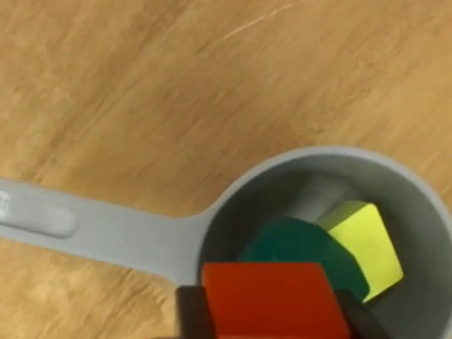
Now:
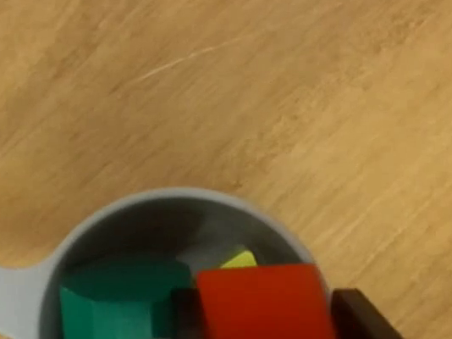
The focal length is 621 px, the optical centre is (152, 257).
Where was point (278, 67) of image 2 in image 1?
[353, 19]
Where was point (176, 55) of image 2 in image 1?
[258, 13]
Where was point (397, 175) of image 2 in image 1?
out of view
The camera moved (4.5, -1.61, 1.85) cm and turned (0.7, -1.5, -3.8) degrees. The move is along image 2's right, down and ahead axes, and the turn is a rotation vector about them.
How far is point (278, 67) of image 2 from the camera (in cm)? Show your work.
Same point in image 1: (353, 19)
Lens distortion: small
With the camera's turn undone = (353, 19) rotated by (-0.7, 1.5, 3.8) degrees = (385, 40)
Shift in x = 385 - 278 = 107 px
Pixels from centre = 385 - 152 = 233 px
Depth = (focal length · move right - pixels from centre · move ahead) / shift = (621 · 4.5 - 233 · 1.85) / 107 = (2794.5 - 431.05) / 107 = 2363.45 / 107 = 22.1 cm
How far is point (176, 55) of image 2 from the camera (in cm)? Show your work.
Same point in image 1: (258, 13)
Lens distortion: small
With the camera's turn undone = (258, 13) rotated by (-0.7, 1.5, 3.8) degrees = (290, 29)
Shift in x = 290 - 176 = 114 px
Pixels from centre = 290 - 152 = 138 px
Depth = (focal length · move right - pixels from centre · move ahead) / shift = (621 · 4.5 - 138 · 1.85) / 114 = (2794.5 - 255.3) / 114 = 2539.2 / 114 = 22.3 cm
